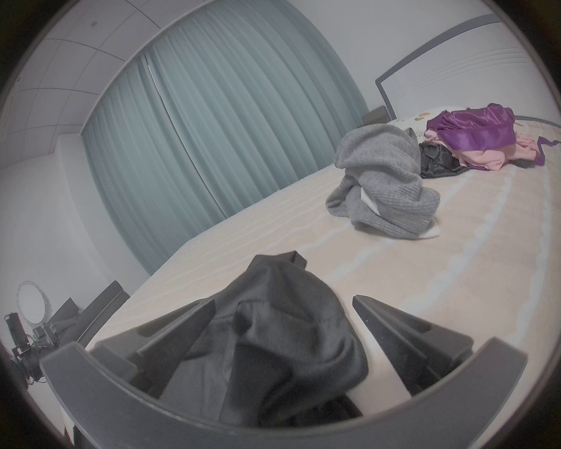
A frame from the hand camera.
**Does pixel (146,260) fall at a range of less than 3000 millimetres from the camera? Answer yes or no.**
yes

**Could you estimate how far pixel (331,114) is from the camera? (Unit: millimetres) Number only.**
1134

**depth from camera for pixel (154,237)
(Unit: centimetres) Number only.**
152.7

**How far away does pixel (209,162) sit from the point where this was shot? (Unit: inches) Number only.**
48.9

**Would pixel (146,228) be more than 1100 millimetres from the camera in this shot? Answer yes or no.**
yes

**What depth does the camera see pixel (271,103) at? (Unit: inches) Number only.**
42.3

